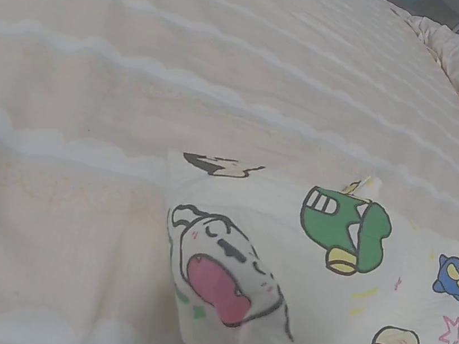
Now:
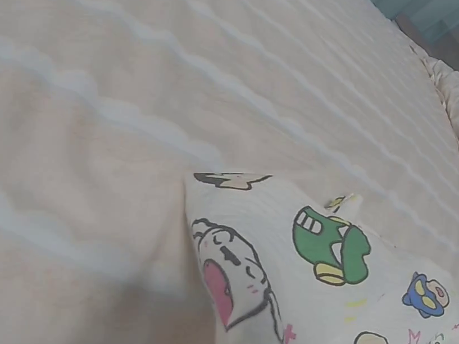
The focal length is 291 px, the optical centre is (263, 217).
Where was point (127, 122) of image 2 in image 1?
[48, 152]
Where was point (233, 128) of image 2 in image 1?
[187, 130]
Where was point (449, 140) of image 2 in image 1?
[451, 98]
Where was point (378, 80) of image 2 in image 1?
[362, 47]
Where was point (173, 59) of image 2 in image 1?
[105, 65]
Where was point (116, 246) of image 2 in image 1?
[47, 312]
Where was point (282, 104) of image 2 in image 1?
[249, 90]
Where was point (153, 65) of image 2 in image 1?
[79, 78]
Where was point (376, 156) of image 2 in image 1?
[375, 129]
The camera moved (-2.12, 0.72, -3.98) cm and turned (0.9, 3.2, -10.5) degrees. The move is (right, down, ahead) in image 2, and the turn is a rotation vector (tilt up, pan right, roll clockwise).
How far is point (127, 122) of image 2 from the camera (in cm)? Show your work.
Same point in image 1: (48, 152)
Lens distortion: too large to triangulate
Estimated depth: about 14.6 cm
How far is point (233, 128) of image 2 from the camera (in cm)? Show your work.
Same point in image 1: (187, 130)
Lens distortion: small
With the camera's turn undone = (187, 130) rotated by (-0.9, -3.2, 10.5) degrees = (187, 120)
Shift in x = 187 - 233 = -46 px
Pixels from centre = 187 - 263 = -76 px
Depth = (focal length * move right - pixels from centre * move ahead) / shift = (291 * (-2.12) - (-76) * (-3.98)) / (-46) = (-616.92 - 302.48) / (-46) = -919.4 / (-46) = 20.0 cm
